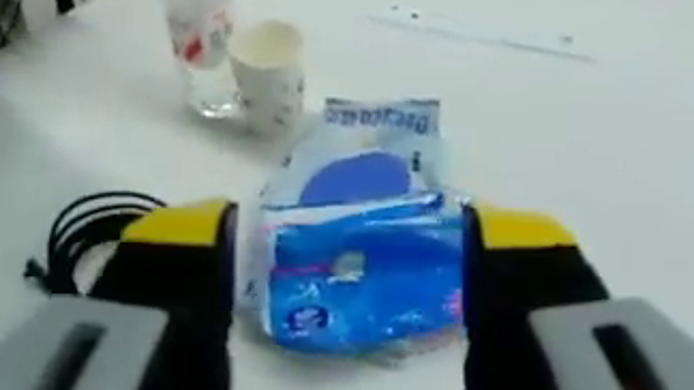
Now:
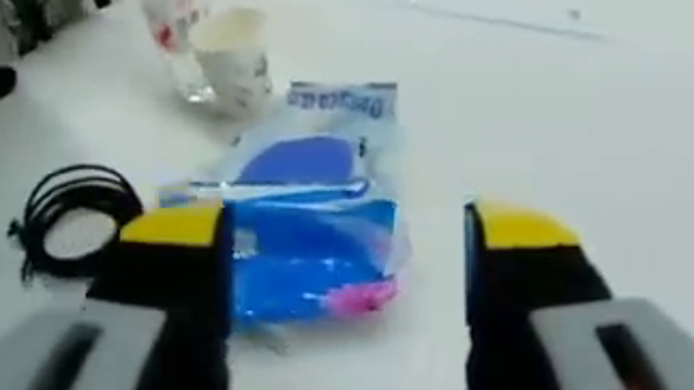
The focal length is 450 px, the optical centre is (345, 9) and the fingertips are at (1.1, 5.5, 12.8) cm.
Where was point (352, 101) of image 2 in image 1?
[397, 118]
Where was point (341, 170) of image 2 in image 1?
[400, 185]
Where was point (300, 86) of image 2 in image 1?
[337, 103]
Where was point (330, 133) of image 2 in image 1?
[384, 150]
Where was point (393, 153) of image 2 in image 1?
[443, 167]
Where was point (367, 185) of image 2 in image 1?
[440, 198]
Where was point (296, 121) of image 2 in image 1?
[341, 138]
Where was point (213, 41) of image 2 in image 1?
[256, 57]
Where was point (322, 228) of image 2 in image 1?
[430, 243]
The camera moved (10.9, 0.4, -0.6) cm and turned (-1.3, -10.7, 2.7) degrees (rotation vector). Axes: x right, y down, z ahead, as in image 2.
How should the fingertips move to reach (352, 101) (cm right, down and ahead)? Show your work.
Match in image 1: (397, 118)
Lens distortion: small
Corrected for the turn = (397, 118) rotated by (1.3, 10.7, -2.7) degrees = (490, 107)
Disparity in x = 490 - 352 = 138 px
Pixels from centre = 490 - 345 = 145 px
Depth = (focal length * move right - pixels from centre * move ahead) / disparity = (450 * 10.9 - 145 * (-0.6)) / 138 = (4905 - (-87)) / 138 = 4992 / 138 = 36.2 cm
Right of the camera = (x - centre x) * depth / focal length = (352 - 345) * 36.2 / 450 = 0.6 cm
Down from the camera = (y - centre y) * depth / focal length = (101 - 9) * 36.2 / 450 = 7.4 cm
Offset = (right, down, depth) - fingertips = (0.6, 7.4, 36.2) - (1.1, 5.5, 12.8) = (-0.5, 1.9, 23.4) cm
Between the fingers? no
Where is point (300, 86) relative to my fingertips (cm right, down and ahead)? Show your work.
Match in image 1: (337, 103)
Lens distortion: small
Corrected for the turn = (337, 103) rotated by (1.3, 10.7, -2.7) degrees = (426, 92)
Disparity in x = 426 - 300 = 126 px
Pixels from centre = 426 - 345 = 81 px
Depth = (focal length * move right - pixels from centre * move ahead) / disparity = (450 * 10.9 - 81 * (-0.6)) / 126 = (4905 - (-48.6)) / 126 = 4953.6 / 126 = 39.3 cm
Right of the camera = (x - centre x) * depth / focal length = (300 - 345) * 39.3 / 450 = -3.9 cm
Down from the camera = (y - centre y) * depth / focal length = (86 - 9) * 39.3 / 450 = 6.7 cm
Offset = (right, down, depth) - fingertips = (-3.9, 6.7, 39.3) - (1.1, 5.5, 12.8) = (-5.0, 1.2, 26.5) cm
Between the fingers? no
